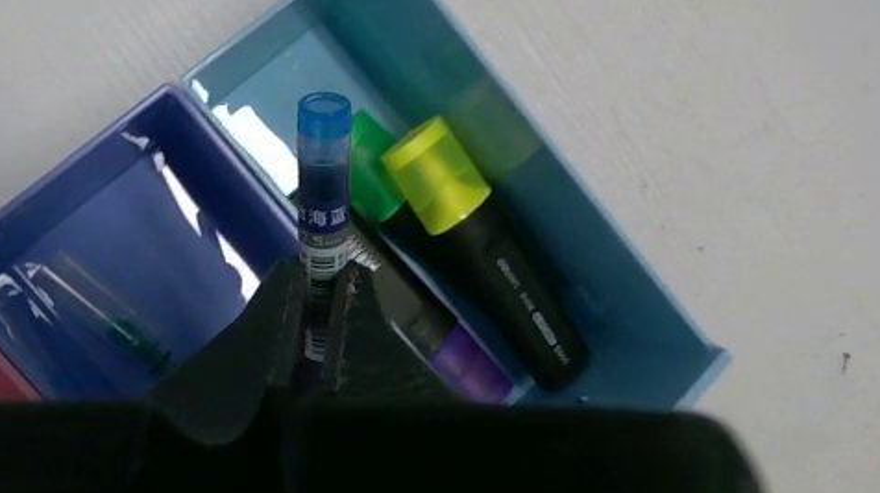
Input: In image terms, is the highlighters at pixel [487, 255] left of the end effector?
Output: no
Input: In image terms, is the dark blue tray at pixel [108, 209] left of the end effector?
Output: yes
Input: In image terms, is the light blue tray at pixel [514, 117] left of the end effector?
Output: no
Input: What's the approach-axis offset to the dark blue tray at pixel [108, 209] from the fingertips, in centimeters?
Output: 7.1
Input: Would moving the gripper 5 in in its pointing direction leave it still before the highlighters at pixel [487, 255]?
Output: no
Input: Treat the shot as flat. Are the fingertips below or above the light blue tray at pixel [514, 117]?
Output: below
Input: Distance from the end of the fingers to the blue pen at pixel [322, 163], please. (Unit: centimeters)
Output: 3.2
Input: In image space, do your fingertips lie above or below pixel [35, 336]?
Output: above
